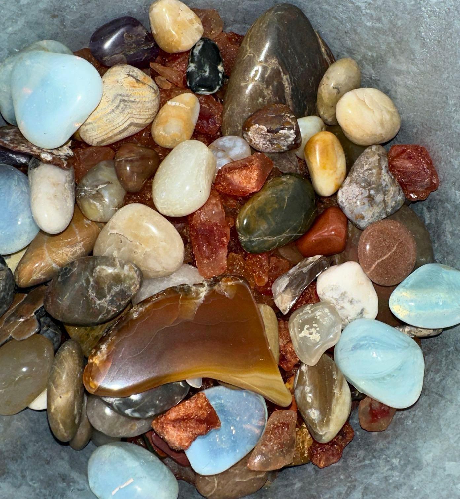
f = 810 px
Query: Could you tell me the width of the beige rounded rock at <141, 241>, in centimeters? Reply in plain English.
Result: A gripper closing on the beige rounded rock at <141, 241> needs an opening of about 2.7 centimeters.
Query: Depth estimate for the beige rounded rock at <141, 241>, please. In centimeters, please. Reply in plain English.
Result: The z-distance from the camera to the beige rounded rock at <141, 241> is 25.6 centimeters.
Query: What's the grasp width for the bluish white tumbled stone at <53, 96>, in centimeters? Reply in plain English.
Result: The estimated width of the bluish white tumbled stone at <53, 96> is 2.7 centimeters.
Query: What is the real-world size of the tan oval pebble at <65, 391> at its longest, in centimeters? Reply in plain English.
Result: The maximum extent of the tan oval pebble at <65, 391> is roughly 3.1 centimeters.
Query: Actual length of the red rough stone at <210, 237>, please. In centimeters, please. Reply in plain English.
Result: Lengthwise, the red rough stone at <210, 237> comes in at around 2.8 centimeters.
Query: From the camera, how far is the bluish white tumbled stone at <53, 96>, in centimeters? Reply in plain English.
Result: The estimated depth of the bluish white tumbled stone at <53, 96> from the camera is 25.1 centimeters.
